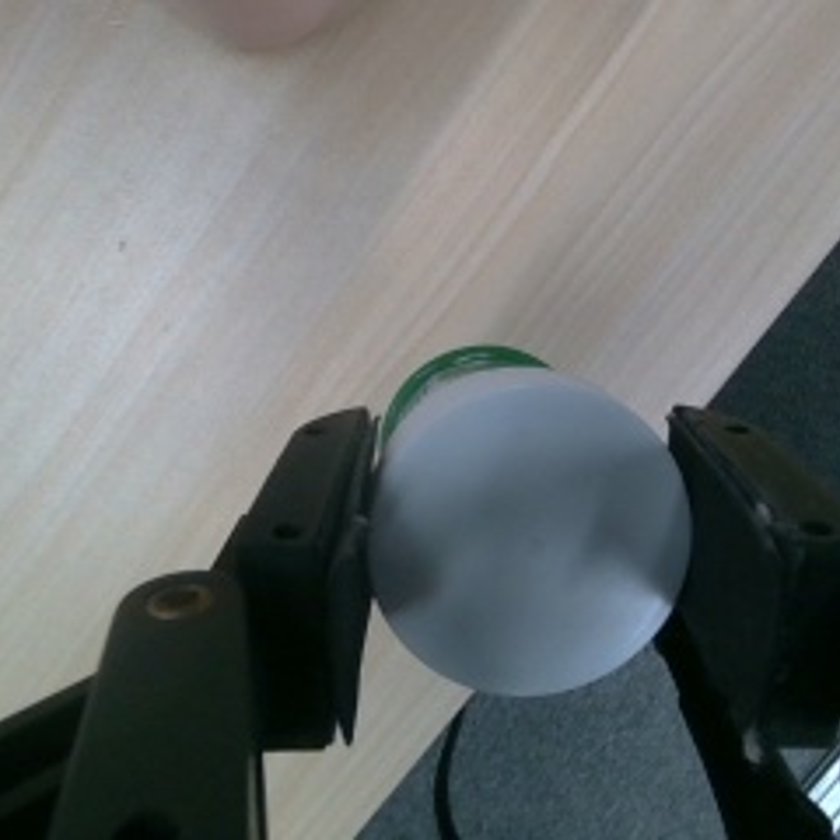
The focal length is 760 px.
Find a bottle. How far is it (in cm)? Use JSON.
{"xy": [526, 551], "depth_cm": 9.1}
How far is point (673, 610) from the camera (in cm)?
10.0
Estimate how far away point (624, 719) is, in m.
1.096
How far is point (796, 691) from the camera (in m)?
0.075
